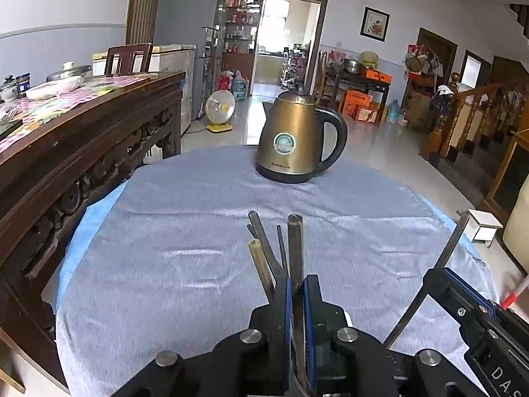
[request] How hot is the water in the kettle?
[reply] Can't tell from a photo.
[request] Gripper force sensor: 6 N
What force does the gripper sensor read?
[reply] 6 N
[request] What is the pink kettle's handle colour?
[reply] The kettle isn't pink but bronze-gold, and its handle is black.
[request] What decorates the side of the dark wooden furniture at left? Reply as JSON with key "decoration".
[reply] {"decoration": "carved openwork scrolls"}
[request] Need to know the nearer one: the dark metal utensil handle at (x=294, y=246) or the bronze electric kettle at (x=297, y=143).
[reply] the dark metal utensil handle
